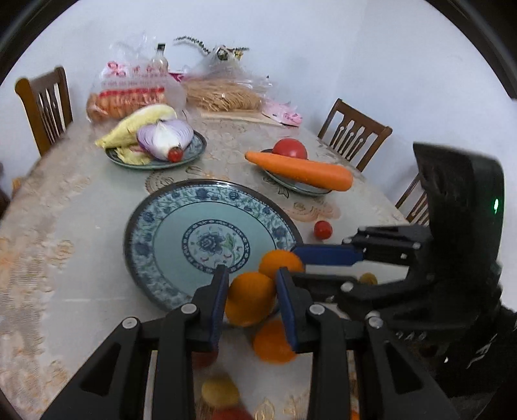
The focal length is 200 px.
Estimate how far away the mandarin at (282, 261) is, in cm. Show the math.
Actual span ~ 3.1 cm
Endpoints: (258, 268), (299, 258)
Span in the image = sqrt((299 - 258)**2 + (268 - 258)**2) = 42 px
Depth = focal length * actual span / span in the image = 200 * 3.1 / 42 = 14.8 cm
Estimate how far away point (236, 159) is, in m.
0.34
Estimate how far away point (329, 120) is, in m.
1.05
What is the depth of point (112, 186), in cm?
21.2
